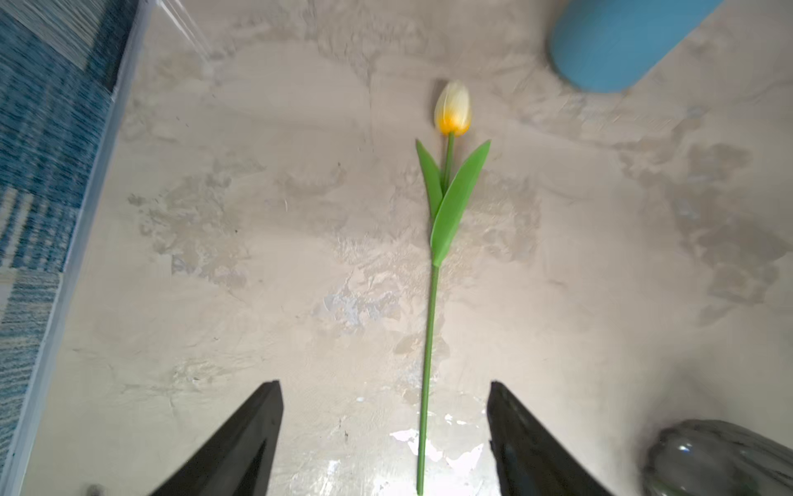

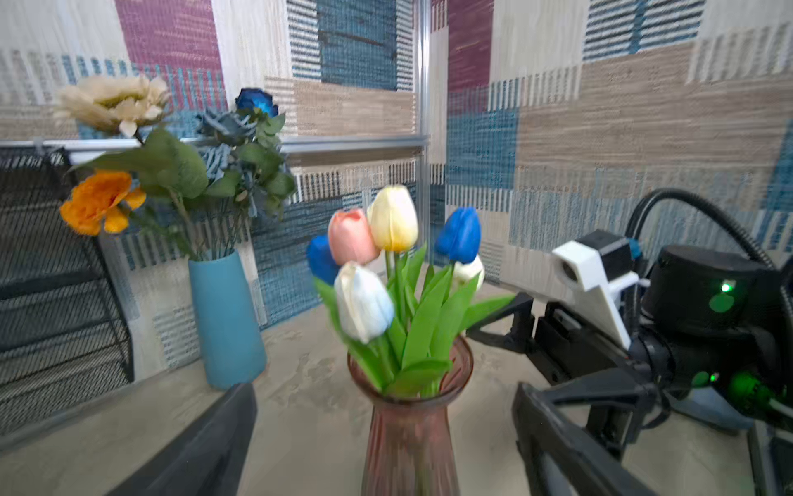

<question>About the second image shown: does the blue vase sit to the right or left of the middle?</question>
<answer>left</answer>
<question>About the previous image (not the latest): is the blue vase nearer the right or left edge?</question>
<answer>right</answer>
